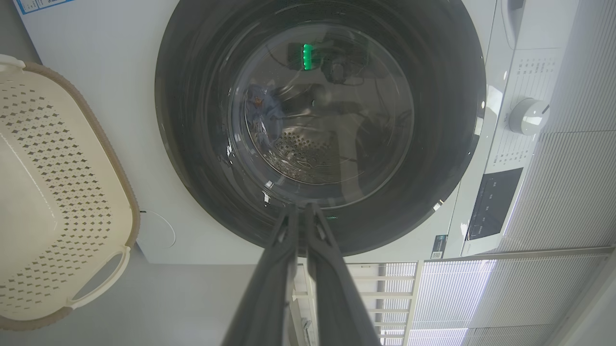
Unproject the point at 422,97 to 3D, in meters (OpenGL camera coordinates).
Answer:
(0.162, 0.126, -0.331)

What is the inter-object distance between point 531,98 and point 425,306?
1.983 metres

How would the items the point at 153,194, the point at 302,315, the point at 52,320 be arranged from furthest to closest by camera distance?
the point at 302,315 > the point at 153,194 > the point at 52,320

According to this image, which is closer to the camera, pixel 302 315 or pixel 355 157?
pixel 355 157

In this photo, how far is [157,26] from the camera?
1.034 feet

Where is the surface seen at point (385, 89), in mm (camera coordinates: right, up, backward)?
(118, 149, -358)

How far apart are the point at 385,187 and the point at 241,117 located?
27.6 cm

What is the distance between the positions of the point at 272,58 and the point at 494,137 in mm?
376

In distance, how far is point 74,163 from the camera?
0.358m

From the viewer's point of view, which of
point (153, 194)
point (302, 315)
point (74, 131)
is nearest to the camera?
point (74, 131)

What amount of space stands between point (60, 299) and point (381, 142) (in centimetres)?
51.1

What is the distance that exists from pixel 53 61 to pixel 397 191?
600 millimetres

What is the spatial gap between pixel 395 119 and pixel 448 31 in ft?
0.431

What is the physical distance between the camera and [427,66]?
0.305m

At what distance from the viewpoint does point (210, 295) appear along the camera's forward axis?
2.856 feet

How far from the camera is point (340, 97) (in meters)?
0.374

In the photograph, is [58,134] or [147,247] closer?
[58,134]

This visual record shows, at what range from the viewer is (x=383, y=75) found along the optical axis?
34.9 centimetres

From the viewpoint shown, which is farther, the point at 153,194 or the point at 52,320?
the point at 153,194

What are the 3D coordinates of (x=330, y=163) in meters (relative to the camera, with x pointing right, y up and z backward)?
(0.040, 0.040, -0.427)

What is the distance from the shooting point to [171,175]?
1.414ft

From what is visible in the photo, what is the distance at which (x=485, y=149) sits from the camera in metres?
0.382

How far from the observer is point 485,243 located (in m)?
0.483
